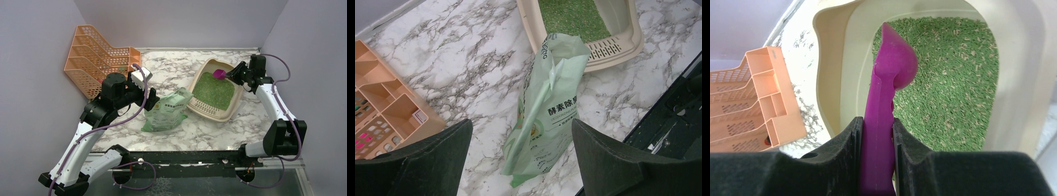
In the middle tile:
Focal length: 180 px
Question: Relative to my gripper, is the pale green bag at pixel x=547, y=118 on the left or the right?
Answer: Right!

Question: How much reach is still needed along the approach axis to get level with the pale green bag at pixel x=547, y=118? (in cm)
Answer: That'd be 6.7 cm.

